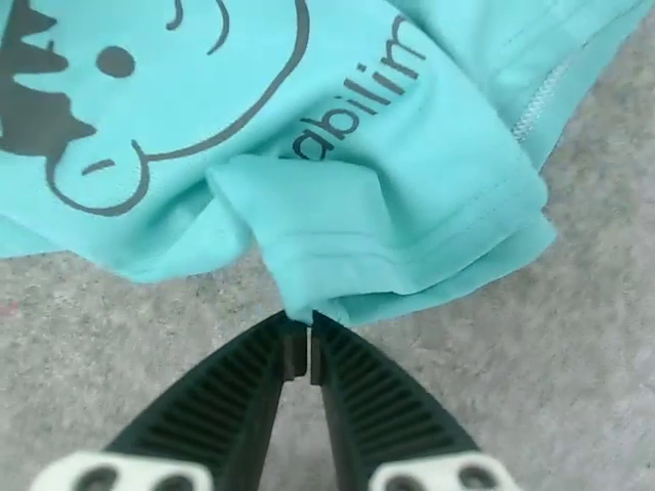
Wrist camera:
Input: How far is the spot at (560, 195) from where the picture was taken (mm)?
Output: It's 188 millimetres away.
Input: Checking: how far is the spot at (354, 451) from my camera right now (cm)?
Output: It's about 8.3 centimetres away.
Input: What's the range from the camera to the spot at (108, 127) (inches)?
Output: Around 5.4 inches.
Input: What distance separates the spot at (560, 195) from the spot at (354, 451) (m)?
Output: Straight line: 0.148 metres.
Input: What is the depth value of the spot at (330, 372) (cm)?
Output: Close to 10.6 centimetres.
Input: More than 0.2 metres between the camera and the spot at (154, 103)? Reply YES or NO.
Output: NO
